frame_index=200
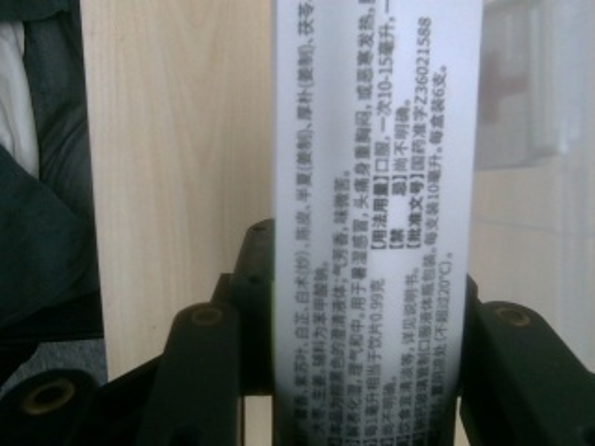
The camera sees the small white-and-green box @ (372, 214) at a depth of 0.062 m.
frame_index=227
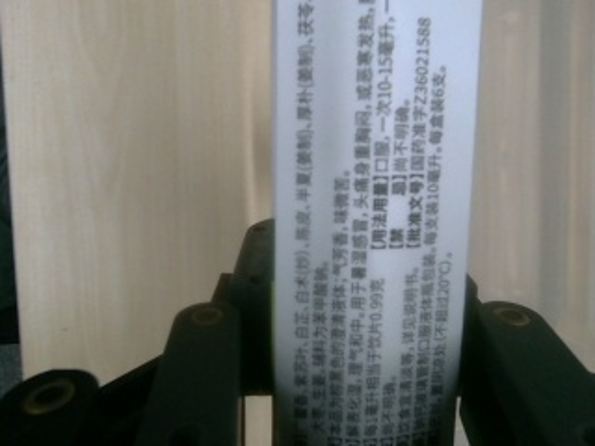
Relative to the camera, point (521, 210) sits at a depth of 0.308 m.
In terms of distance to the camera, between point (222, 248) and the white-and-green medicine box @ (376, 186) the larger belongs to point (222, 248).
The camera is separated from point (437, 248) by 0.066 m.
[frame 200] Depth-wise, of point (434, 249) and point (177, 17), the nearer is point (434, 249).
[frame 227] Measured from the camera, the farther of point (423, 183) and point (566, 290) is point (566, 290).
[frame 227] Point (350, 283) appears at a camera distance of 0.064 m.
